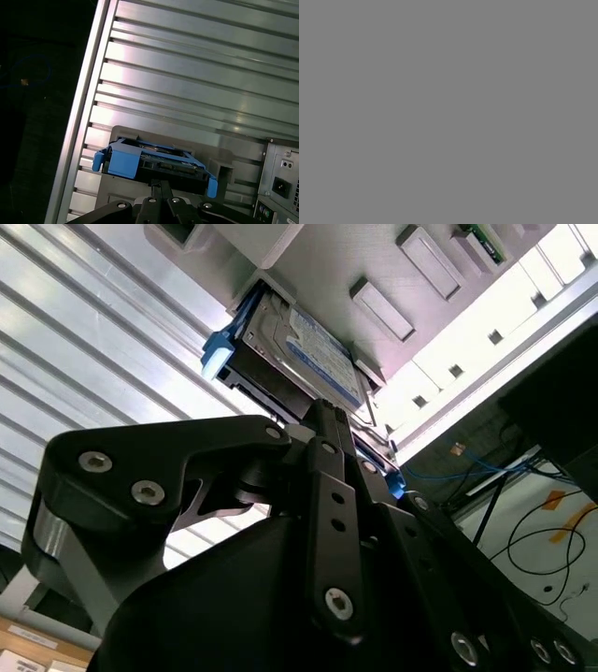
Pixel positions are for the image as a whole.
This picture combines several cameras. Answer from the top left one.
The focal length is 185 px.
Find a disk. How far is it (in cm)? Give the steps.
Location: (154, 161)
Opposite edges: (97, 151), (216, 178)
Size in pixels = √((216 - 97)² + (178 - 151)²) = 122 px
True size ≈ 11.5 cm
Depth = focal length · true size / size in pixels = 185 · 11.5 / 122 = 17.4 cm
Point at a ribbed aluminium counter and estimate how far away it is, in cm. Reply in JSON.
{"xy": [187, 70], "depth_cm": 33.3}
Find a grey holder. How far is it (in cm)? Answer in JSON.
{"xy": [215, 167], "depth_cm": 29.0}
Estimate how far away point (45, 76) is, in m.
1.14
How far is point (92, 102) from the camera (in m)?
0.33
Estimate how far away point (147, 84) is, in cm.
33.3
